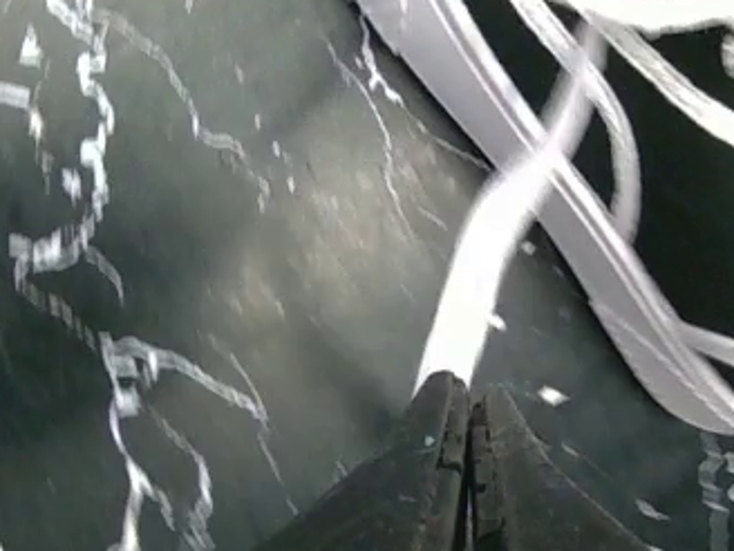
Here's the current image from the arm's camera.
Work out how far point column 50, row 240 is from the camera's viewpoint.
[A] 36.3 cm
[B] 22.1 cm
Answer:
[B]
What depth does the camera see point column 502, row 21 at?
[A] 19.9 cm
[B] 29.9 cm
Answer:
[A]
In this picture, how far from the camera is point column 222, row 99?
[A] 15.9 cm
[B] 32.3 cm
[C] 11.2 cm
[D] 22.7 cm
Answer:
[D]
